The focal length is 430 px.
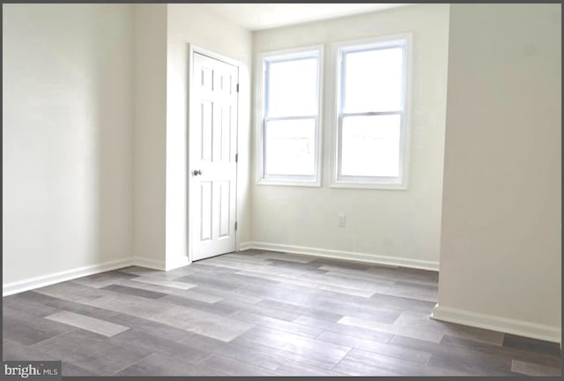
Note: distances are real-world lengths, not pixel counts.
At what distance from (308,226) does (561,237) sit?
9.04 ft

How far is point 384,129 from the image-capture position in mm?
4512

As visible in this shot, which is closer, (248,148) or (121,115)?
(121,115)

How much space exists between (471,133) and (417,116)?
1.63 m

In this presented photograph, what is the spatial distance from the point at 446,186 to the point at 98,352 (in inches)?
89.7

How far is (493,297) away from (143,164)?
10.5 ft

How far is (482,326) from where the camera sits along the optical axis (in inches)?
106

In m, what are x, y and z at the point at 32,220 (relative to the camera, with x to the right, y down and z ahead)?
(-1.96, 0.23, 3.38)

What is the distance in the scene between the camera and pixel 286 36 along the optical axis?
497 centimetres

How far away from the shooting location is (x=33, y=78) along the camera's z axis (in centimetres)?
335

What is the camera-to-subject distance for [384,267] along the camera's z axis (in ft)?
14.2

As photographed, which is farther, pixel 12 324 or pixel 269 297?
pixel 269 297

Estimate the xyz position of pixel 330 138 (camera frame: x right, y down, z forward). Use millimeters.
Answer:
(533, -582, 4777)

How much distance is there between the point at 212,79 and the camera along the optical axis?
4.57m

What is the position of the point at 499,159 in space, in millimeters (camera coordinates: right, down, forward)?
(1333, -192, 2641)

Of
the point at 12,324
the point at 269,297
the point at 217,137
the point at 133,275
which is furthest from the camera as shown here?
the point at 217,137

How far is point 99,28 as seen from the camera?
3859 millimetres

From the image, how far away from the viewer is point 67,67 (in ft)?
11.8

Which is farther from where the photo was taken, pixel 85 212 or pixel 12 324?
pixel 85 212

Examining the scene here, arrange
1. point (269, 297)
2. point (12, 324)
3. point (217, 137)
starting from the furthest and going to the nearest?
point (217, 137) → point (269, 297) → point (12, 324)

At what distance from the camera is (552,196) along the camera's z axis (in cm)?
252

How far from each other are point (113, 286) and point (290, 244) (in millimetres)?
2134

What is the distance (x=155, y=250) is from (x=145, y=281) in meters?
0.52
